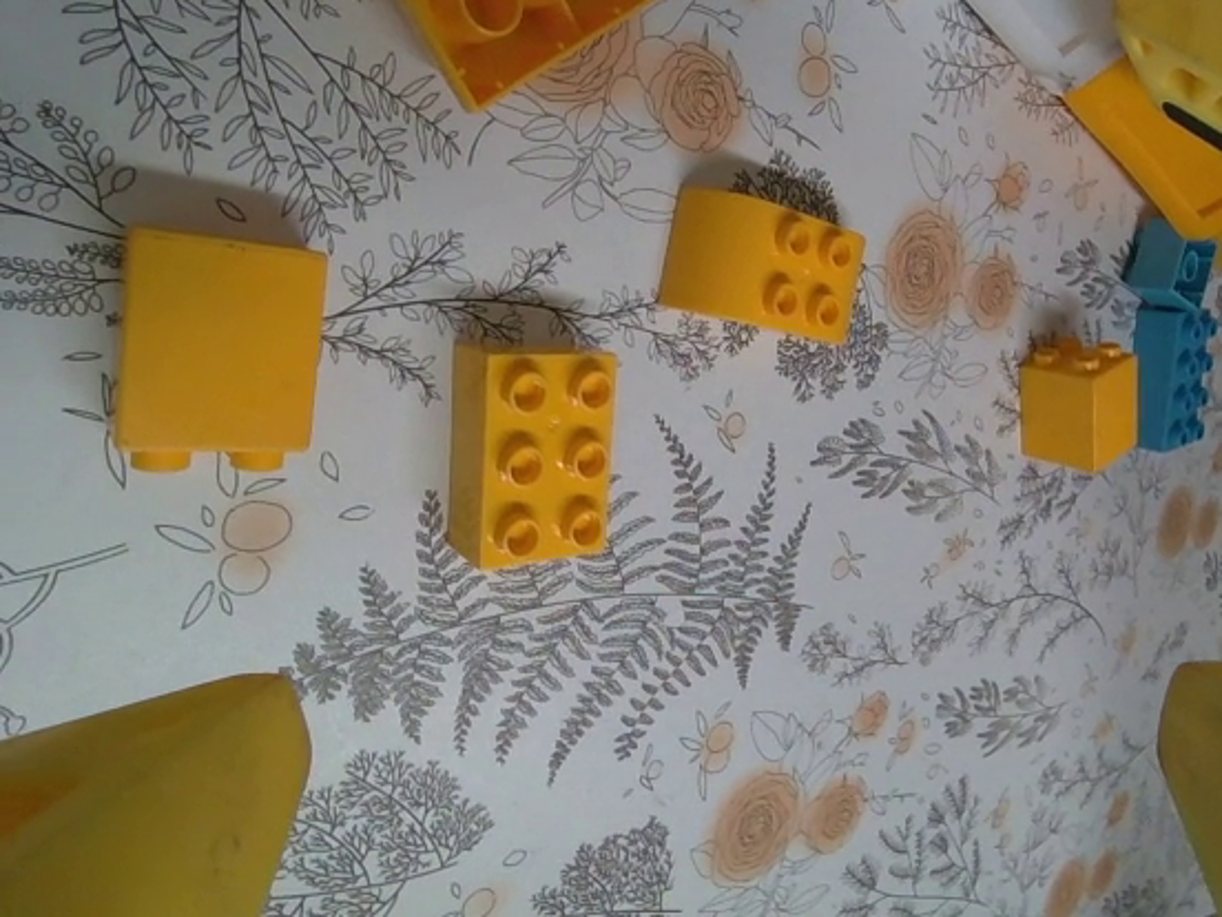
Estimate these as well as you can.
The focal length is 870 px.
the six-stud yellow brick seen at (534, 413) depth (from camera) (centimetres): 18.4
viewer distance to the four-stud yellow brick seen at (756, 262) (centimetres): 22.0
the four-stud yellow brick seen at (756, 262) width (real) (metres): 0.030
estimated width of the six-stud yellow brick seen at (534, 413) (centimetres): 3.5
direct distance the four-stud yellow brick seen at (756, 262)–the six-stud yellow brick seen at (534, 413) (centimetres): 7.2
